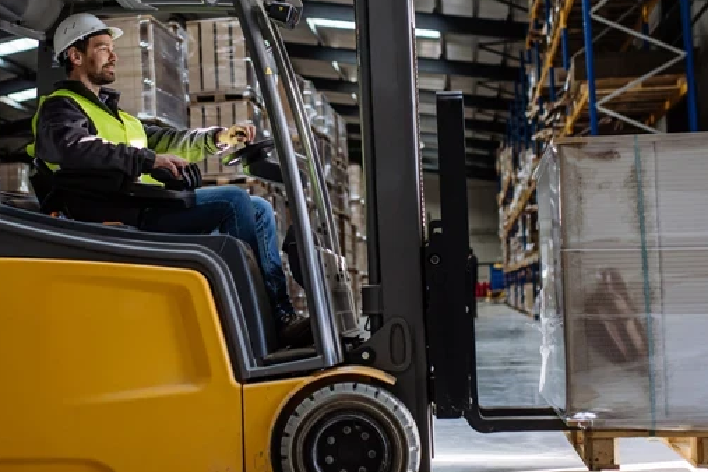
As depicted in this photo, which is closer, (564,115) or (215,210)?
(215,210)

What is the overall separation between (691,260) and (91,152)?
182cm

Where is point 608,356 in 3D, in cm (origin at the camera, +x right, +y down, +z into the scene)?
(75, 36, 318)

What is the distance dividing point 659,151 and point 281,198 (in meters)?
7.27

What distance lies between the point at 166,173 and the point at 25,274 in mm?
532

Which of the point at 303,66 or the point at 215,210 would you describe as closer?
the point at 215,210

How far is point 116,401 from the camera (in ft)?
10.2

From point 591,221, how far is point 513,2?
13.7 metres

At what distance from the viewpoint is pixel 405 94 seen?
3236 mm

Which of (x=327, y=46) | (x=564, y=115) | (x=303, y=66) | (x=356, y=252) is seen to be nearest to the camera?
(x=564, y=115)

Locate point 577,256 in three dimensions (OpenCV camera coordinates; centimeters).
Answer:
(66, 6, 318)

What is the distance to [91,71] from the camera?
11.4 ft

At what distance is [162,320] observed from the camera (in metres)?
3.10

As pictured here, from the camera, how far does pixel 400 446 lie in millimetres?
3064

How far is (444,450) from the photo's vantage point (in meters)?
4.59

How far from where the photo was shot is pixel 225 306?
122 inches

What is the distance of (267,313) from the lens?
328 centimetres

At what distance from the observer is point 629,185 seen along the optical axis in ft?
10.4

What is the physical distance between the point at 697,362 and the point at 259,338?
1292mm

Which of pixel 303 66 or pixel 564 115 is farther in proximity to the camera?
pixel 303 66

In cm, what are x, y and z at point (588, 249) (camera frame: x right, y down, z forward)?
(70, 4, 317)

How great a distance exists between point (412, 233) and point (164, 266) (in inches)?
30.1

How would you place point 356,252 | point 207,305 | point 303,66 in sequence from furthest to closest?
point 303,66, point 356,252, point 207,305
